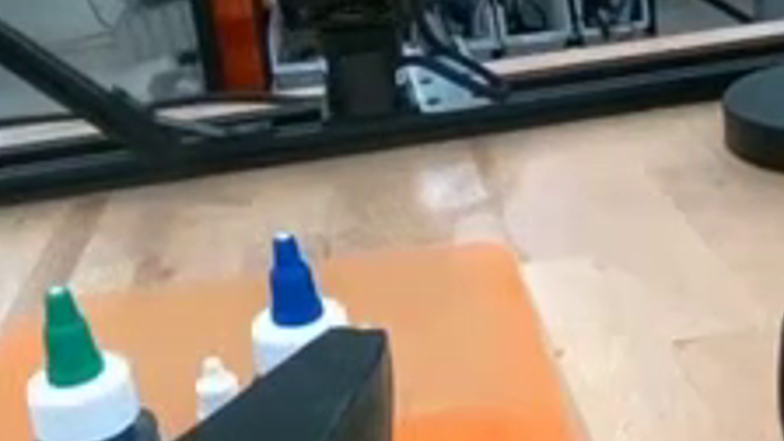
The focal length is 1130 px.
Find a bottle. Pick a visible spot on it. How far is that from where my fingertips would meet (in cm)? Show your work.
Where the fingertips would meet: pixel (591, 347), depth ≈ 10.9 cm
Bottle: pixel (82, 400), depth ≈ 32.0 cm
Forward = object depth − fingertip depth = 32.0 − 10.9 = 21.1 cm
Right of the fingertips ≈ -12.4 cm
Down from the fingertips ≈ 5.1 cm
Total distance = √(forward² + right² + down²) = √(21.1² + (-12.4)² + 5.1²) = 25.0 cm
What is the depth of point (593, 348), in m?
0.48
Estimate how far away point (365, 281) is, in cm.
57.2
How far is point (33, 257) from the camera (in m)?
0.66
